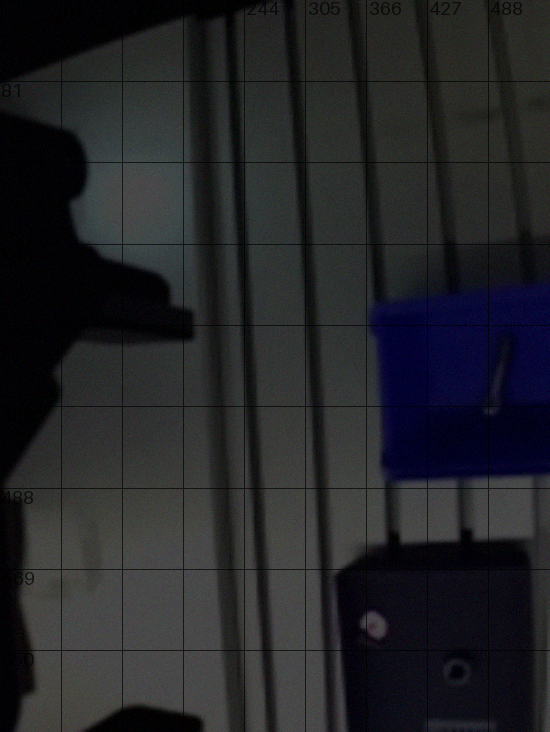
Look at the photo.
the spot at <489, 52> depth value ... 18in.
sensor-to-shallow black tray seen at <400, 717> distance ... 19in.
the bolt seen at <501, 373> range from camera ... 18in.
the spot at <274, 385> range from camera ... 21in.
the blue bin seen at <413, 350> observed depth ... 19in.
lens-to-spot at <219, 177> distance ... 22in.
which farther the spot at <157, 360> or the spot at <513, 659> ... The spot at <157, 360>.
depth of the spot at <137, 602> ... 23in.
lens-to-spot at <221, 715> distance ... 22in.
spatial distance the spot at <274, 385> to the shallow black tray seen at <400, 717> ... 10in.
